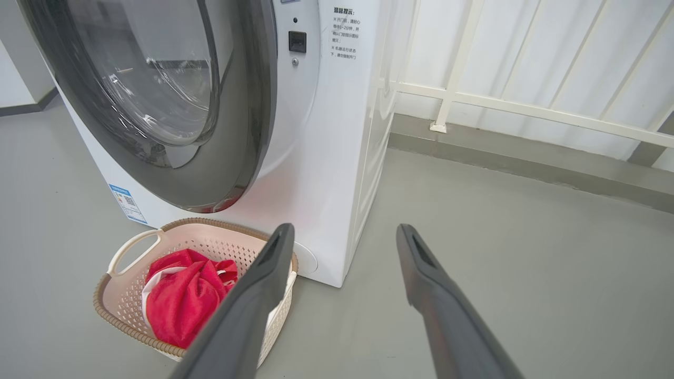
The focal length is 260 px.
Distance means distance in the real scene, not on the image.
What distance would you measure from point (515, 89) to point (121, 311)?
1.382 meters

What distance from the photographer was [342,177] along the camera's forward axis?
366mm

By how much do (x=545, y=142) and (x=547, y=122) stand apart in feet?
0.290

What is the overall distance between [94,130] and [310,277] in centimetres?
46.3

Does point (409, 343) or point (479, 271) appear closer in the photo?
point (409, 343)

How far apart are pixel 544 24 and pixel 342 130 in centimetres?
106.8

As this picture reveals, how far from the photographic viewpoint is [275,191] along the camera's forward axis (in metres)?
0.424

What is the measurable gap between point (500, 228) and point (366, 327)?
511 millimetres

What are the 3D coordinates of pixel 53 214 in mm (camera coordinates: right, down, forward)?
(-773, 75, 685)

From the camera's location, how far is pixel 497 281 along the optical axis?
0.582 meters

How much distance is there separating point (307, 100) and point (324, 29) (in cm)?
8.9

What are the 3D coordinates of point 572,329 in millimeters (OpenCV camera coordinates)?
(481, 285, 493)

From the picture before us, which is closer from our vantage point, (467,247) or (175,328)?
(175,328)

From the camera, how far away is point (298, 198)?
1.364 feet

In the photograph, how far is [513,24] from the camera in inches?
36.32

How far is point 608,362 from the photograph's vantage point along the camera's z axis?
1.439ft

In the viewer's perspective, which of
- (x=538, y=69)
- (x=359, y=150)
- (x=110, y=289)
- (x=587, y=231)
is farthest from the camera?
(x=538, y=69)

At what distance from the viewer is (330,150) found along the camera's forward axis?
1.142 ft

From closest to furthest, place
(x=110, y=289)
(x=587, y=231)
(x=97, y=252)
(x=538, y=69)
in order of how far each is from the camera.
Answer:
(x=110, y=289) < (x=97, y=252) < (x=587, y=231) < (x=538, y=69)

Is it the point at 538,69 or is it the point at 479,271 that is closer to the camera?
the point at 479,271

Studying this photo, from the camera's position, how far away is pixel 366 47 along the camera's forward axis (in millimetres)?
268

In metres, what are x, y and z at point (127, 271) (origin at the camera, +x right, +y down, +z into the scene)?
(-0.350, 0.144, 0.431)

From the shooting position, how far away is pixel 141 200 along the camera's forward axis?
1.917 ft
